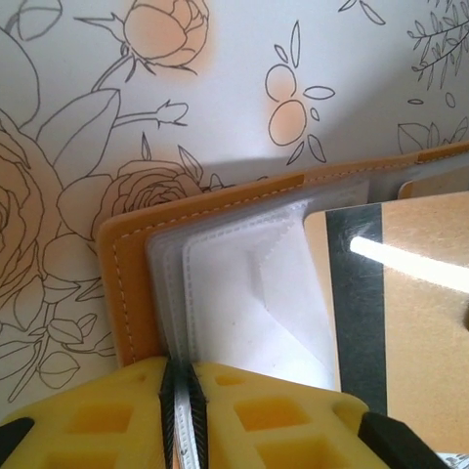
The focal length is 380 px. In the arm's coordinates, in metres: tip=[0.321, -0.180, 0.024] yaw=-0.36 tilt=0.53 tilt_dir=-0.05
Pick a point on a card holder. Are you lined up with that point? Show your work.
Card holder: pixel (130, 293)
Going straight down, the gripper lands at: (197, 374)
Offset right in the picture: about -0.014 m
Offset up in the picture: about 0.023 m
Picture right, in the arm's axes = (cos(yaw), sin(yaw)) = (cos(-0.36), sin(-0.36)) = (0.936, -0.352)
Picture up, in the arm's axes = (-sin(yaw), cos(yaw)) = (0.352, 0.936)
Move = offset right * picture right + offset up * picture up = -0.014 * (0.936, -0.352) + 0.023 * (0.352, 0.936) = (-0.005, 0.026) m
New position = tip + move = (0.321, -0.180) + (-0.005, 0.026) = (0.316, -0.154) m
Length of the move = sqrt((-0.005)^2 + 0.026^2) = 0.026 m
Lined up (within 0.02 m)? 0.026 >= 0.02, so no
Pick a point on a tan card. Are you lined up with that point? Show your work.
Tan card: pixel (426, 322)
Going straight down, the gripper lands at: (197, 374)
Offset right in the picture: about 0.057 m
Offset up in the picture: about 0.008 m
Picture right, in the arm's axes = (cos(yaw), sin(yaw)) = (cos(-0.36), sin(-0.36)) = (0.936, -0.352)
Picture up, in the arm's axes = (-sin(yaw), cos(yaw)) = (0.352, 0.936)
Move = offset right * picture right + offset up * picture up = 0.057 * (0.936, -0.352) + 0.008 * (0.352, 0.936) = (0.056, -0.013) m
New position = tip + move = (0.321, -0.180) + (0.056, -0.013) = (0.377, -0.193) m
Length of the move = sqrt(0.056^2 + (-0.013)^2) = 0.057 m
Lined up (within 0.02 m)? 0.057 >= 0.02, so no
